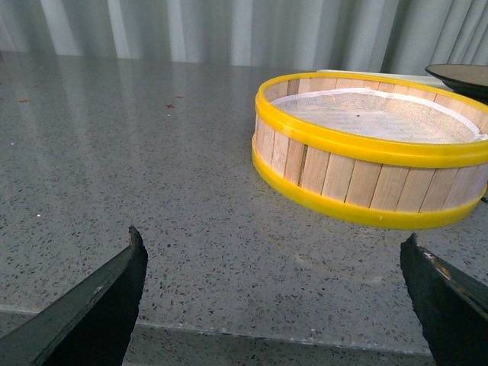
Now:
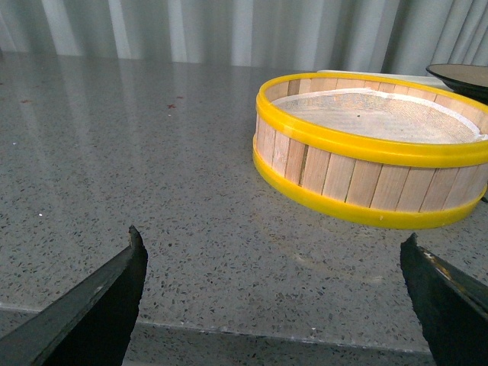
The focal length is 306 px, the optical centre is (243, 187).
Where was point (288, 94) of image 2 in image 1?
[287, 93]
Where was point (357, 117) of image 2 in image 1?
[356, 117]
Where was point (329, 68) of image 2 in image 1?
[328, 68]
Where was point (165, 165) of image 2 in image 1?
[163, 166]
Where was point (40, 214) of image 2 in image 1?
[38, 215]
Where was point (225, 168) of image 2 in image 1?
[224, 169]
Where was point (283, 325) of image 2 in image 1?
[282, 327]
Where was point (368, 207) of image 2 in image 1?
[368, 207]
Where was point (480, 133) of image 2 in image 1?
[480, 132]
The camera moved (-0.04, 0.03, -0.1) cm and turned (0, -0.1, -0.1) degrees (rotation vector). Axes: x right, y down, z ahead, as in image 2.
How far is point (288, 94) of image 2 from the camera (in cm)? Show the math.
Match in image 1: (287, 93)
Lens distortion: small
Corrected for the turn = (287, 93) rotated by (0, 0.1, 0.1) degrees = (288, 93)
Disparity in y = 93 - 94 = -1 px, too small to triangulate
Depth by eye ~ 36.3 cm
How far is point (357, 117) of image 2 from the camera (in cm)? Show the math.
Match in image 1: (356, 117)
Lens distortion: small
Corrected for the turn = (356, 117) rotated by (0, 0.1, 0.1) degrees = (357, 117)
Disparity in x = 357 - 357 = 0 px, too small to triangulate
Depth by eye ~ 35.9 cm
